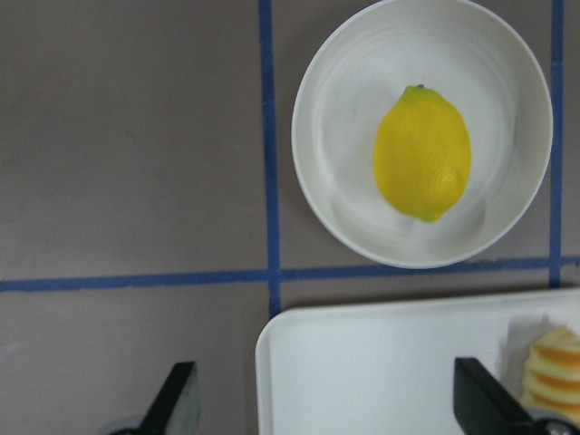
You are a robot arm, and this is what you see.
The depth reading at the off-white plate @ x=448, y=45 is 32 centimetres.
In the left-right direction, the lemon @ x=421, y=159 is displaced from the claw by 7 centimetres to the right.
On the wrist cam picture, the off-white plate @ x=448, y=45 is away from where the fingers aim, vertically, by 17 centimetres up.
